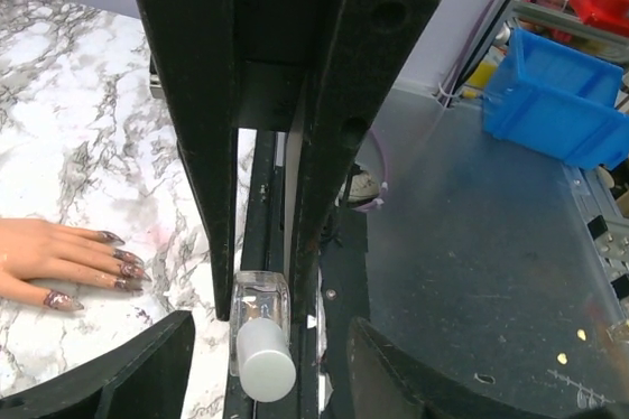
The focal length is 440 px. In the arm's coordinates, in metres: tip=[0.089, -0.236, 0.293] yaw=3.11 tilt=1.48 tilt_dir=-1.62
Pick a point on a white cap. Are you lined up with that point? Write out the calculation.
White cap: pixel (268, 374)
Where the gripper would land if it went straight down: (266, 329)
Offset right in the image ≈ -0.002 m
Offset up in the image ≈ -0.024 m
Image right, in the arm's axes = (cos(yaw), sin(yaw)) = (cos(3.11), sin(3.11)) = (-1.000, 0.032)
Image up, in the arm's axes = (-sin(yaw), cos(yaw)) = (-0.032, -1.000)
Move = offset right · image right + offset up · image up = -0.002 · (-1.000, 0.032) + (-0.024) · (-0.032, -1.000) = (0.003, 0.024) m
Goal = tip + move = (0.089, -0.236) + (0.003, 0.024) = (0.092, -0.212) m
Length of the move = √(0.003² + 0.024²) = 0.024 m
Lined up (within 0.02 m)? 0.024 ≥ 0.02, so no
